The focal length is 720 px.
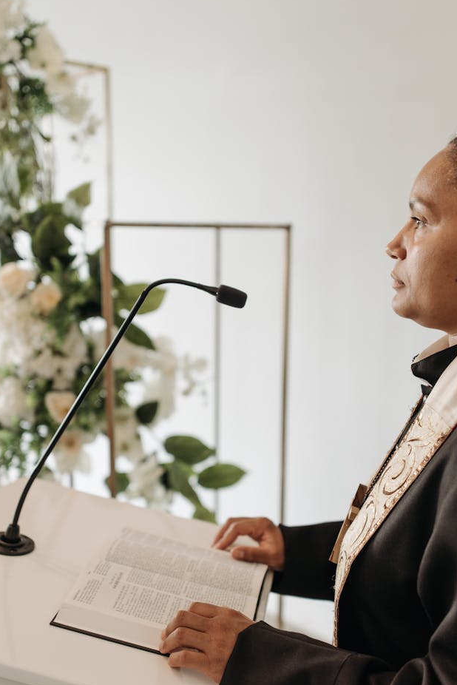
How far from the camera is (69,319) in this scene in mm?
2020

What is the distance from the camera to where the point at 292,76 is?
2233 millimetres

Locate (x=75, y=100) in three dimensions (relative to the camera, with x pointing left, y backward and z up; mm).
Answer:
(442, -2112, 698)

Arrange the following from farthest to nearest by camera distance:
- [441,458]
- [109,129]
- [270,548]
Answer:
1. [109,129]
2. [270,548]
3. [441,458]

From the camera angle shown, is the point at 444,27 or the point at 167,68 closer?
the point at 444,27

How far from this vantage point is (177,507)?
2842 millimetres

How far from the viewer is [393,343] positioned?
2.07 m

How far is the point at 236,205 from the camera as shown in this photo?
243 cm

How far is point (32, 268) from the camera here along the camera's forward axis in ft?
6.80

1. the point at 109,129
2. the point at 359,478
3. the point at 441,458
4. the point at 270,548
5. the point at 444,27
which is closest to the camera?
the point at 441,458

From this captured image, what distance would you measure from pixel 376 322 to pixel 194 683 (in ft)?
4.56

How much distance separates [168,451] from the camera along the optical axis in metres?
2.23

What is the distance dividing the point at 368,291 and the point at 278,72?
2.45 ft

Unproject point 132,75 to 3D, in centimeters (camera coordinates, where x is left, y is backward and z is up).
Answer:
(34, -262, 96)

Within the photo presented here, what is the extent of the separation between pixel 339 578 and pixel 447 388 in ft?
1.08

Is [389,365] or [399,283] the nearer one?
[399,283]

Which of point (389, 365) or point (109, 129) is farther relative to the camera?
point (109, 129)

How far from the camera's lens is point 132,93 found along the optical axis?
264cm

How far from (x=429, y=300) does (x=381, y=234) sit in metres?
1.13

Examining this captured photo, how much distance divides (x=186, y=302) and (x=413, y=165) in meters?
1.00

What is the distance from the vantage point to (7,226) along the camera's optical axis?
2.03 meters

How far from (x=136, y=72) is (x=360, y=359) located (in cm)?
132

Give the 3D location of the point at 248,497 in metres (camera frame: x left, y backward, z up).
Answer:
(-0.07, -2.56, -0.56)
